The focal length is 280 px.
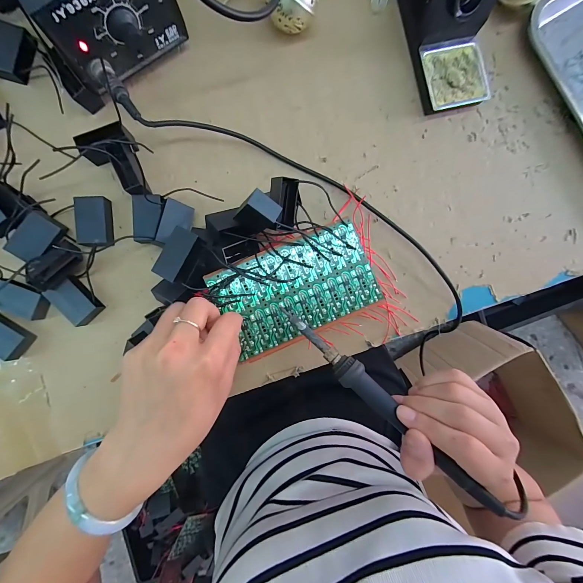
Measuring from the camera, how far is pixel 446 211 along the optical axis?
32.6cm

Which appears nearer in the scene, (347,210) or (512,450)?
(512,450)

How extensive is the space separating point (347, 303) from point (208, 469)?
69.6 centimetres

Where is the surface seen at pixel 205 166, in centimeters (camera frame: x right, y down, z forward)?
(-9.7, -14.1, 31.0)

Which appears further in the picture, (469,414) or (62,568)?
(62,568)

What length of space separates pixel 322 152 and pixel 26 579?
1.559ft

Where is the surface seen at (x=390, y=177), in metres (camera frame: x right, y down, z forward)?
(0.116, -0.133, 0.322)

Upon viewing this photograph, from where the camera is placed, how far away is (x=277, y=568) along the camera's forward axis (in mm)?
205

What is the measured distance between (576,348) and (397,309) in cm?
133.9

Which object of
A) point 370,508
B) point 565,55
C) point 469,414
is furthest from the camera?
point 565,55

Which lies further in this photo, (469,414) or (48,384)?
(48,384)

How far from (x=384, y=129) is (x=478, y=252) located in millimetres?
184

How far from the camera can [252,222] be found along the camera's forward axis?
0.884 ft

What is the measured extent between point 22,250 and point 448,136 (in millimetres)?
476

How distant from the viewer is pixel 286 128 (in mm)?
314

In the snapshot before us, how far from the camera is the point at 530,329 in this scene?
1137 millimetres

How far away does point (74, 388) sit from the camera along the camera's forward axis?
29.8cm

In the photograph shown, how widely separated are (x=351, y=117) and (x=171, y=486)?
858mm

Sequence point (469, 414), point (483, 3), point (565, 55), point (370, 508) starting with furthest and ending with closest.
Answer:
1. point (565, 55)
2. point (483, 3)
3. point (370, 508)
4. point (469, 414)

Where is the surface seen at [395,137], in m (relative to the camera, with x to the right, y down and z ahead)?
(0.123, -0.181, 0.323)

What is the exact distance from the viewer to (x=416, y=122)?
32.5 cm

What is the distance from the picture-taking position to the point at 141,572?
74.3cm

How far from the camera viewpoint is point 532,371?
81.5cm
